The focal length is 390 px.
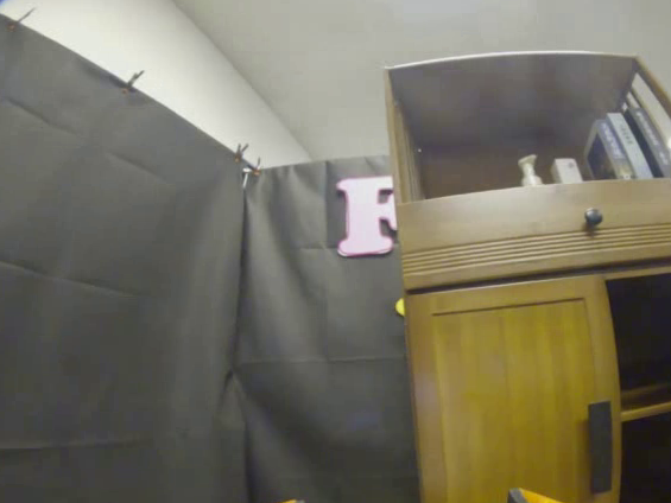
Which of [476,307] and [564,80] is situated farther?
[564,80]

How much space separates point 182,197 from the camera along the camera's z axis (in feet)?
4.358

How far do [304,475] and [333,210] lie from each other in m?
1.091

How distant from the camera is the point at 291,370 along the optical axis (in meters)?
1.207

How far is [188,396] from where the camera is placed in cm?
99.5

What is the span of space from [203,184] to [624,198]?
4.608 ft

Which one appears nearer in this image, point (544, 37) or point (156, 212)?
point (156, 212)

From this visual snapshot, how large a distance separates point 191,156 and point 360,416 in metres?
1.297

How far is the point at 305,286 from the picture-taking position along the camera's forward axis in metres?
1.336

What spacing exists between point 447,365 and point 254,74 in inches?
122.90

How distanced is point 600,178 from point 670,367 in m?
0.540

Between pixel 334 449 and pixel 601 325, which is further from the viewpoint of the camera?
pixel 334 449

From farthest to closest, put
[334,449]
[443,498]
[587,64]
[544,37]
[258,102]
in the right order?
1. [258,102]
2. [544,37]
3. [334,449]
4. [587,64]
5. [443,498]

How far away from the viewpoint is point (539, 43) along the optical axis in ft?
6.810

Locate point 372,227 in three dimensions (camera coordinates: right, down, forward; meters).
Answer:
(0.134, -0.104, 1.414)

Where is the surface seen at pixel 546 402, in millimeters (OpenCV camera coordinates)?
(283, 228, 417)

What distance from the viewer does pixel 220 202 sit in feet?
4.928

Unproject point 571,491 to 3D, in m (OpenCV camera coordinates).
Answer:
(0.318, 0.371, 0.348)

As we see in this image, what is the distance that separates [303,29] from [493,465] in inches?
118.39

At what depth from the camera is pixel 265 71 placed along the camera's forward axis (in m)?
2.799

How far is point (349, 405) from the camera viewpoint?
44.16 inches

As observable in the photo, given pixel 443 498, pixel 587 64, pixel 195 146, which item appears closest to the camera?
pixel 443 498

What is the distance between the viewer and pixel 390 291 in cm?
126.1
